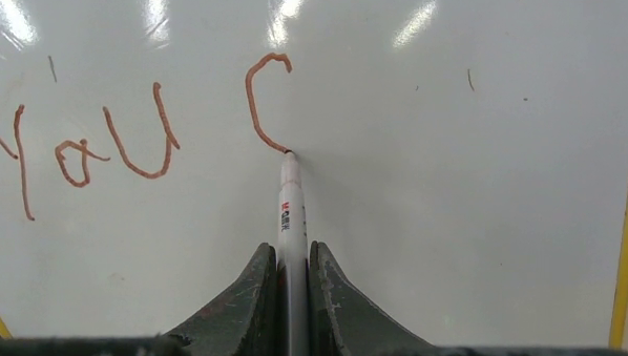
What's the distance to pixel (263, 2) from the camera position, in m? 0.181 metres.
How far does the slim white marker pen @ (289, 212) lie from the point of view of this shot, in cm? 15.3 centimetres.
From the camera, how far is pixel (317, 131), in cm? 20.2 centimetres.
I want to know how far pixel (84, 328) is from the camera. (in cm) 25.6 centimetres.
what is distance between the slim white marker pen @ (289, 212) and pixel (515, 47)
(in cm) 11.4 centimetres.
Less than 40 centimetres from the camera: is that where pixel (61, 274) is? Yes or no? Yes.
